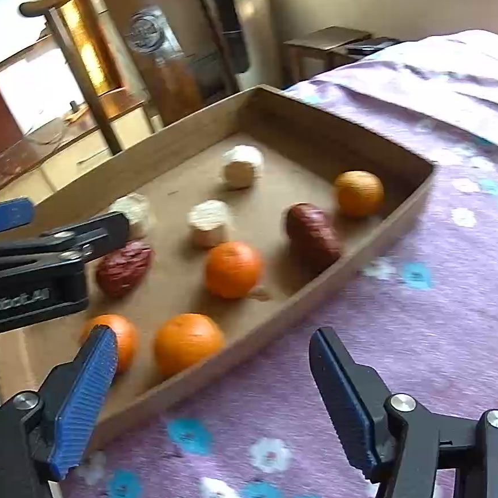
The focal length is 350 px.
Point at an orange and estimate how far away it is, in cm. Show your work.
Pixel: (187, 338)
Endpoints: (155, 357), (215, 322)
Apparent span = sqrt((215 - 155)^2 + (357 - 322)^2) = 69 px
Actual span: about 3.5 cm
Distance = focal length * actual span / apparent span = 350 * 3.5 / 69 = 17.8 cm
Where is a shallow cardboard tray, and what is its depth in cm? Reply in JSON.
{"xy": [307, 144], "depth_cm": 29.5}
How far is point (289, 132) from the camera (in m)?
0.310
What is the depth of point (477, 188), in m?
0.230
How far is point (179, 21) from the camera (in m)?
1.759
